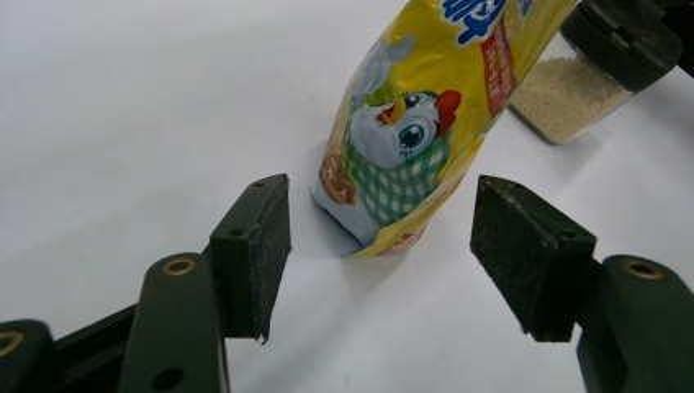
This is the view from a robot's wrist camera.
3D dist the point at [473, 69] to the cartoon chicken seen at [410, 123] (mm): 27
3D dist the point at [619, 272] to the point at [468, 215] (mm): 164
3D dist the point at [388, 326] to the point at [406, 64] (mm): 121
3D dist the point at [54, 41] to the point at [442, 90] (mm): 208
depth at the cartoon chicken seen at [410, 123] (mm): 127
